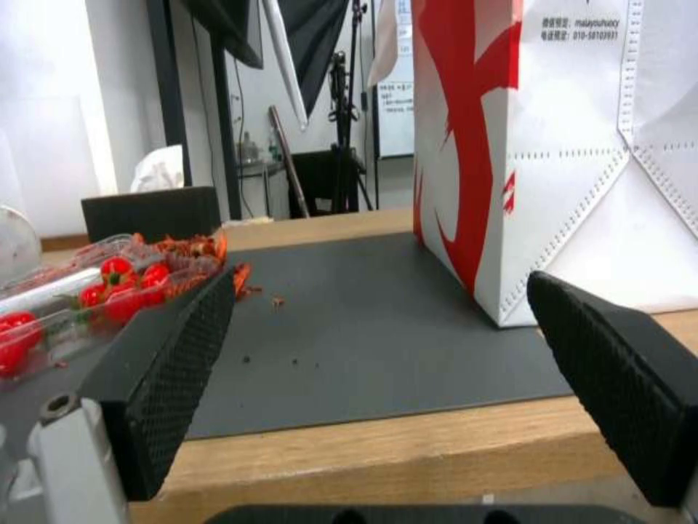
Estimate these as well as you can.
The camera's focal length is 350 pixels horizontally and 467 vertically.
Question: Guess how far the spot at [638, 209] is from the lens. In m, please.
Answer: I'd say 0.231 meters.

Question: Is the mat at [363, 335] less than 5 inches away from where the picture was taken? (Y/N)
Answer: N

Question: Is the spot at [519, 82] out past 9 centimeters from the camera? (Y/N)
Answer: Y

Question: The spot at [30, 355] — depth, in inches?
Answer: 10.8 inches or so.

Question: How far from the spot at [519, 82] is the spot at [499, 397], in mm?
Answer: ~143 millimeters

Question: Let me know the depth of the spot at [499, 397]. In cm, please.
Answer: About 20.6 centimeters.

